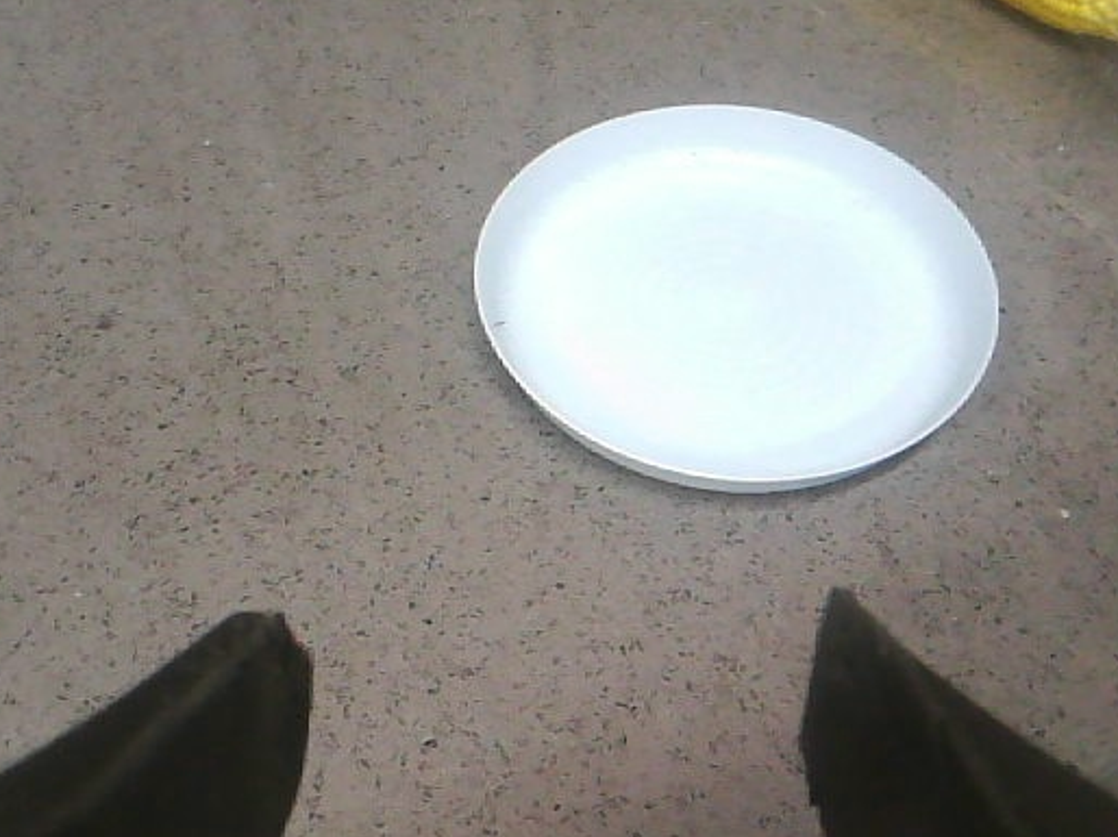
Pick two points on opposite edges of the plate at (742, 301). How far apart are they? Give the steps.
Physical size ≈ 18.1 cm
Opposite edges: (477, 297), (997, 297)
Apparent size = 997 − 477 = 520 px
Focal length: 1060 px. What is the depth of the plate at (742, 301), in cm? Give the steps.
Distance = focal length × physical size ÷ apparent size = 1060 × 18.1 ÷ 520 = 36.9 cm
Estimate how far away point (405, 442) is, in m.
0.356
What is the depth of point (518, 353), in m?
0.368
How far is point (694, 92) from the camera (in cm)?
47.1
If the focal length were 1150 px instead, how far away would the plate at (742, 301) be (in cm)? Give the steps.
Distance = focal length × physical size ÷ apparent size = 1150 × 18.1 ÷ 520 = 40.0 cm
